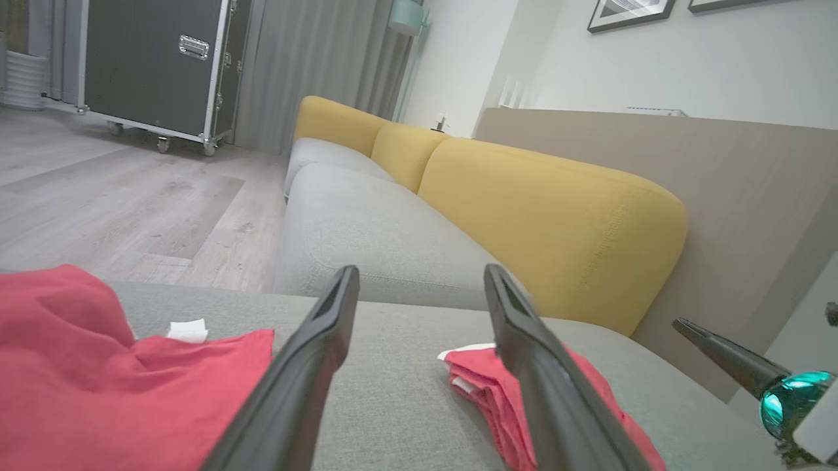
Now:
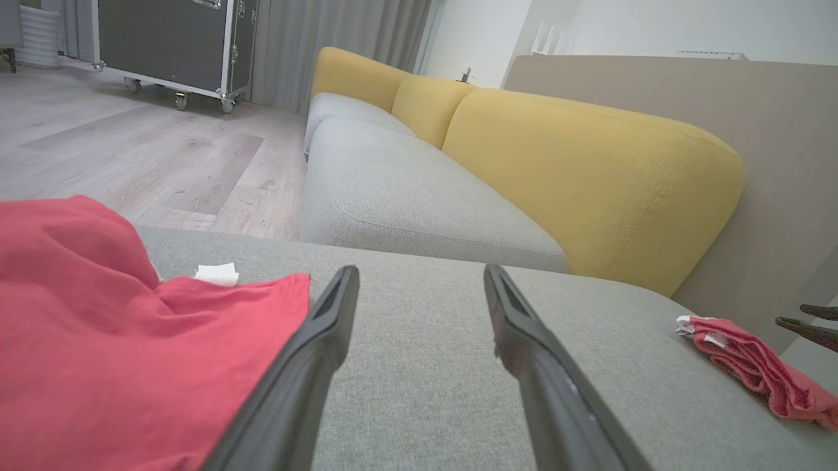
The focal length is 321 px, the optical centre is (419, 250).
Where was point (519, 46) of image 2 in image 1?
[488, 99]
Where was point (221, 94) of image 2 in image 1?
[204, 138]
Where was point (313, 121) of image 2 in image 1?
[293, 166]
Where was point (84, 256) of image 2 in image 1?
[70, 321]
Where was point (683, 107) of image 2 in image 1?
[631, 158]
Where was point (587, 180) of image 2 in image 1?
[547, 225]
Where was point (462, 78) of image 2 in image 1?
[437, 127]
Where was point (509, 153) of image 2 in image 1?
[479, 198]
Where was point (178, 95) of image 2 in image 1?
[160, 139]
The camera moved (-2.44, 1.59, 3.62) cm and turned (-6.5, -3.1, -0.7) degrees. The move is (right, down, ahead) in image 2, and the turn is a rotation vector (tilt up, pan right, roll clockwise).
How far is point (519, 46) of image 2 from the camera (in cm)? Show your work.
Match in image 1: (488, 99)
Lens distortion: small
Corrected for the turn = (488, 99) rotated by (6.5, 3.1, 0.7) degrees = (514, 50)
Parallax in x = 514 - 519 = -5 px, too small to triangulate
Depth ≈ 164.9 cm
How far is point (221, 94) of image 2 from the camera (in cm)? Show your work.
Match in image 1: (204, 138)
Lens distortion: small
Corrected for the turn = (204, 138) rotated by (6.5, 3.1, 0.7) degrees = (221, 97)
Parallax in y = 97 - 94 = 3 px, too small to triangulate
Depth ≈ 200.5 cm
